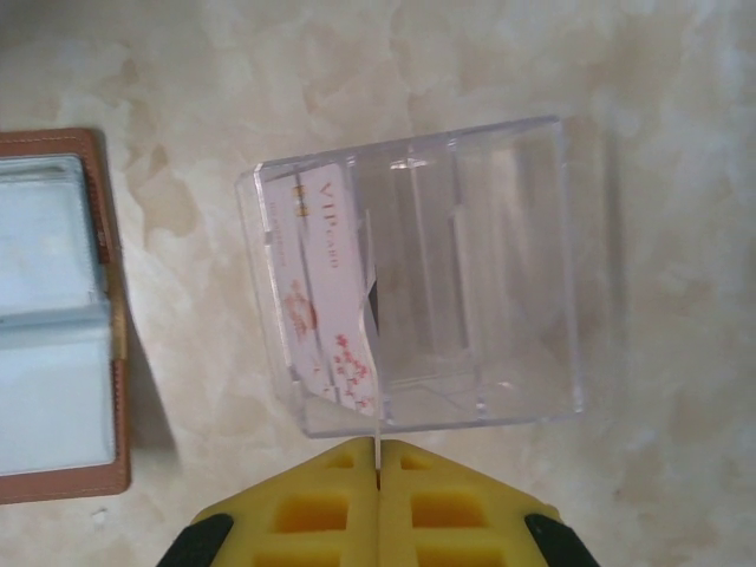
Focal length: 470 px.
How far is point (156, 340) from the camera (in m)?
0.21
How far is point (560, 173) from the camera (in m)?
0.21
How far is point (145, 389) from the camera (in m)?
0.22
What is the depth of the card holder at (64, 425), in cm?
20.1
